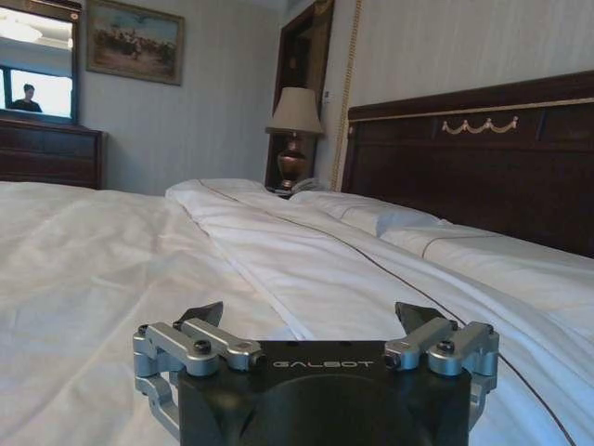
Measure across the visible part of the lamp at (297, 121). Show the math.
Actual size ~ 58.0 cm
Opposite edges: (279, 166), (311, 90)
Apparent size = sqrt((311 - 279)**2 + (166 - 90)**2) = 82 px
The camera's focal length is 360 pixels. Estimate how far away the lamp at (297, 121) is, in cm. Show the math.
Distance = focal length * actual size / apparent size = 360 * 58.0 / 82 = 254.6 cm
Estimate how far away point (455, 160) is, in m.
1.515
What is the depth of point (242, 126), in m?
3.772
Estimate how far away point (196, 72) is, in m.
3.502
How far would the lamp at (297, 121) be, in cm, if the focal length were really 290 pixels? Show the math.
Distance = focal length * actual size / apparent size = 290 * 58.0 / 82 = 205.1 cm
